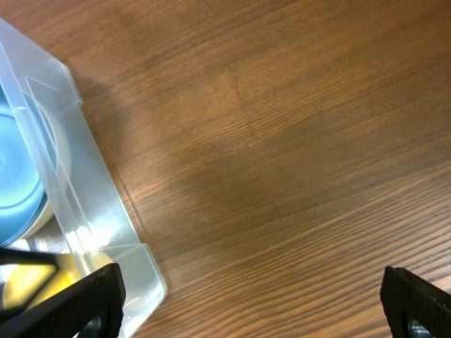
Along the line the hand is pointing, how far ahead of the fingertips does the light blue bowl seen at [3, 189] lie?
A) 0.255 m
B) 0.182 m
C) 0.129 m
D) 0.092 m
A
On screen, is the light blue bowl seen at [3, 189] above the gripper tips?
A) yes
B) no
A
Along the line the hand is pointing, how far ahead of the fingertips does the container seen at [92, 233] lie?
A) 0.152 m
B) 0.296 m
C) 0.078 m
A
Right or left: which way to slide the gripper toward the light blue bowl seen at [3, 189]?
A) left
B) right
A
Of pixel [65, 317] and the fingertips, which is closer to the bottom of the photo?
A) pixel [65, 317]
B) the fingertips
A
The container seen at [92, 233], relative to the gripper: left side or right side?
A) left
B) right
A
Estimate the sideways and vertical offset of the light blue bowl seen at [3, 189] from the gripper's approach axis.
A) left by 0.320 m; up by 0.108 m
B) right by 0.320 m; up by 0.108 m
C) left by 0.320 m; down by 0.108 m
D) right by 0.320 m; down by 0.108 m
C
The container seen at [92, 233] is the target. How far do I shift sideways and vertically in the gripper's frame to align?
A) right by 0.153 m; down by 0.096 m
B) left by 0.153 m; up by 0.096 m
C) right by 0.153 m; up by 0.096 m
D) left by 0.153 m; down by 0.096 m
D
